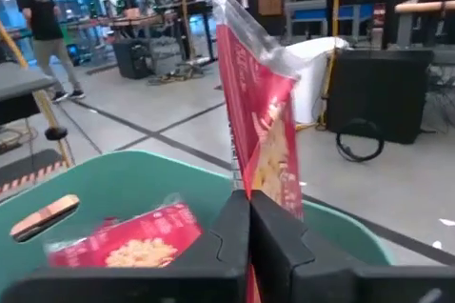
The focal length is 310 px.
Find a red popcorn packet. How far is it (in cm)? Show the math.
Location: (142, 242)
Edges: (48, 262), (200, 228)
Size in pixels = sqrt((200 - 48)^2 + (262 - 228)^2) = 156 px
True size: about 8.9 cm
Depth = focal length * true size / size in pixels = 310 * 8.9 / 156 = 17.7 cm
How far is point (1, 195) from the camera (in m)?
2.129
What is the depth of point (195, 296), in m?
0.035
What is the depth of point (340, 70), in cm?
188.2
